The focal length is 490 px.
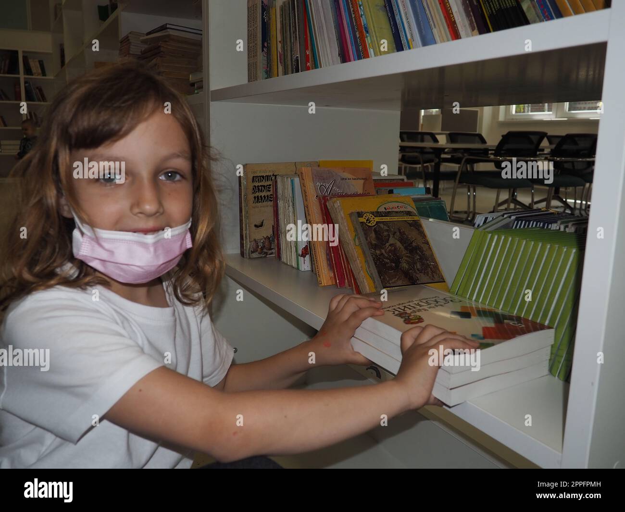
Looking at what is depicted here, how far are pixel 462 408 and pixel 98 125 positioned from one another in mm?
658

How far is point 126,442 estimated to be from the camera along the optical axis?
771 millimetres

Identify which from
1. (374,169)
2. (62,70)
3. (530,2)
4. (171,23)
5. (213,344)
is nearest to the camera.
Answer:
(530,2)

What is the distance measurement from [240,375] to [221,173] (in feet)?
1.90

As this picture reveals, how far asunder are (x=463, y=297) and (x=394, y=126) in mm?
797

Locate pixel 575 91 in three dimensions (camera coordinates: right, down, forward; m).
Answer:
(0.48, -0.30, 0.90)

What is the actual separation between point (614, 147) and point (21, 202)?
35.0 inches

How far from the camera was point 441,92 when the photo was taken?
3.24 ft

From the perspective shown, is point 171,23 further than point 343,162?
Yes

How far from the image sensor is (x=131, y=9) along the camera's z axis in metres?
2.03

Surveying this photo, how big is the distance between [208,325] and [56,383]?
1.34 ft

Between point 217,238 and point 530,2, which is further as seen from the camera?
point 217,238

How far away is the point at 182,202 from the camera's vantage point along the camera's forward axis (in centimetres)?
83

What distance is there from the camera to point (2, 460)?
29.3 inches

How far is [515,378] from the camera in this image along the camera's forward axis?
0.67 metres

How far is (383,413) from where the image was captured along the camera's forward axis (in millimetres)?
625

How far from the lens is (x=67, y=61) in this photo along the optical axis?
3.78m

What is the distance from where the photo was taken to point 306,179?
1.15 m

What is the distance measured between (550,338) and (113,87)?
77cm

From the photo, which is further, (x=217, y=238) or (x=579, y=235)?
(x=217, y=238)

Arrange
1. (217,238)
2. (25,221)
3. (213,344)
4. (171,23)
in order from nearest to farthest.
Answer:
1. (25,221)
2. (213,344)
3. (217,238)
4. (171,23)

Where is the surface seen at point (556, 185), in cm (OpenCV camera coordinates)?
(221, -64, 444)

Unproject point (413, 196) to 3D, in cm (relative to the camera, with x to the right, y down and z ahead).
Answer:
(26, -15, 124)
